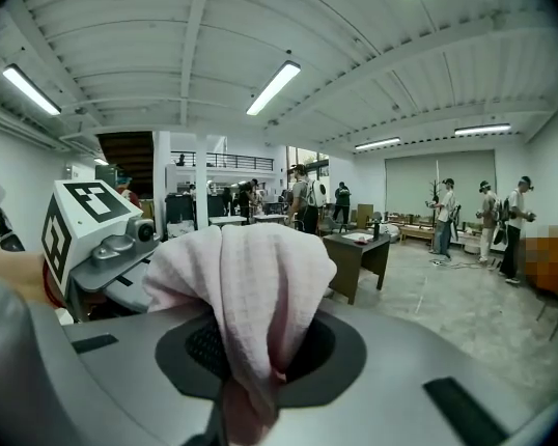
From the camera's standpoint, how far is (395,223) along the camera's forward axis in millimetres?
4465

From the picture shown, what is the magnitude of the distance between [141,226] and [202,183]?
123.61 inches

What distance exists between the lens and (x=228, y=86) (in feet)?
5.79

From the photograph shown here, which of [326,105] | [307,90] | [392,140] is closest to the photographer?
[307,90]

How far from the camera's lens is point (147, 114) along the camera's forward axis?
192.8 centimetres

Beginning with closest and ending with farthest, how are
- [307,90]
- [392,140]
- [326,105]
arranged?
[307,90]
[326,105]
[392,140]

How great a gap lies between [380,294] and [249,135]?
12.518 feet

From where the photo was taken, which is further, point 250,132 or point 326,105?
point 250,132

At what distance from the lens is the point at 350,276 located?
1.45 meters

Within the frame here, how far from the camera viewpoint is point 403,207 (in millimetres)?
4365

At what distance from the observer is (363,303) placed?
163.8 cm

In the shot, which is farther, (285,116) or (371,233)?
(285,116)

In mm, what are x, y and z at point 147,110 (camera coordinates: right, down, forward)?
(-2293, -1997, 1831)

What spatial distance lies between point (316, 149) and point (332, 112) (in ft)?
5.54

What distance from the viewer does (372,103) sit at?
7.022 ft

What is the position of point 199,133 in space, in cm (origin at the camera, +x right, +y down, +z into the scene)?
(-157.9, -181.4, 264.1)

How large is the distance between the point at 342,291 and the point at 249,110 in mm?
2704

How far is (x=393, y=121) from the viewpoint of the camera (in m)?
2.63

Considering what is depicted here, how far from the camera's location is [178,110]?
2.11 meters

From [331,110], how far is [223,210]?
3.11 m

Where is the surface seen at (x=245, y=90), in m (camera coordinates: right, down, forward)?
(-0.480, -2.032, 1.916)

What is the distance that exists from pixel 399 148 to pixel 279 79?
456.0 centimetres

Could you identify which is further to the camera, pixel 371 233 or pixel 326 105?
pixel 326 105
